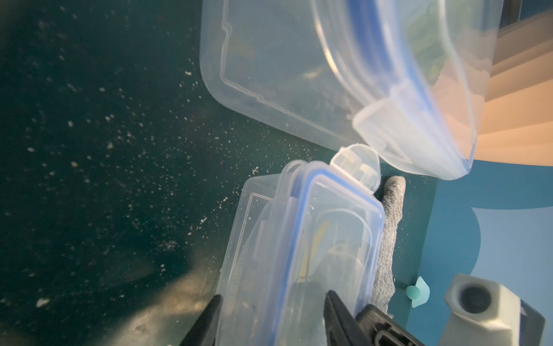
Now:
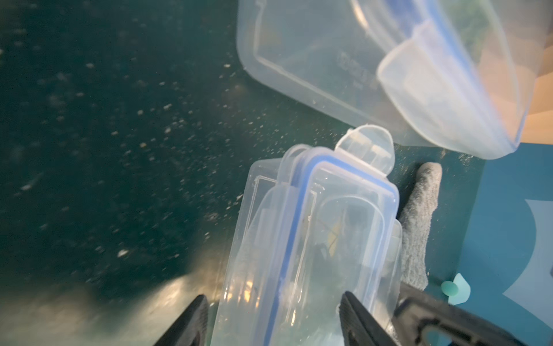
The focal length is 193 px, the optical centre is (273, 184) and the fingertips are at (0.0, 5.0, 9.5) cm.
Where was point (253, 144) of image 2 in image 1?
[219, 161]
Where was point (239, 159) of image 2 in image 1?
[203, 178]
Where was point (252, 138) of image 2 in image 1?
[218, 154]
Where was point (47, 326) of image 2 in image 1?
out of view
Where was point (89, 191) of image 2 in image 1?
out of view
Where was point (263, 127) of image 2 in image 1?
[231, 142]
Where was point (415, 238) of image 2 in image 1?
[384, 248]
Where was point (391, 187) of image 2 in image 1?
[378, 204]
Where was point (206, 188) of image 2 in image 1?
[162, 213]
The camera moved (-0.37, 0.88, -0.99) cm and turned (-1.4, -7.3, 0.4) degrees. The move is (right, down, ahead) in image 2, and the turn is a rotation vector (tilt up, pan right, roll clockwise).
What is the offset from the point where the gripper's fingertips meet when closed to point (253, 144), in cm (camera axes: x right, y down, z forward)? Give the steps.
Match in image 1: (219, 161)
Lens distortion: small, but non-square pixels can throw off triangulation
Depth by eye ≈ 12.0 cm
Right of the camera = (x − centre x) × depth ÷ focal length = (253 − 273) × 12.0 ÷ 193 = -1.2 cm
Down from the camera = (y − centre y) × depth ÷ focal length = (144 − 184) × 12.0 ÷ 193 = -2.5 cm
From the fingertips = (right, down, depth) − fingertips = (-1.2, -2.5, 12.0) − (0.0, 5.0, 9.5) = (-1.2, -7.5, 2.5) cm
Between the fingers? no
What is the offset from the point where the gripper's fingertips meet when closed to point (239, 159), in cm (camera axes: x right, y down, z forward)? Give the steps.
Match in image 1: (203, 178)
Lens distortion: small, but non-square pixels can throw off triangulation
Depth by eye ≈ 11.6 cm
Right of the camera = (x − centre x) × depth ÷ focal length = (239 − 273) × 11.6 ÷ 193 = -2.0 cm
Down from the camera = (y − centre y) × depth ÷ focal length = (159 − 184) × 11.6 ÷ 193 = -1.5 cm
From the fingertips = (right, down, depth) − fingertips = (-2.0, -1.5, 11.6) − (0.0, 5.0, 9.5) = (-2.0, -6.5, 2.1) cm
Between the fingers? no
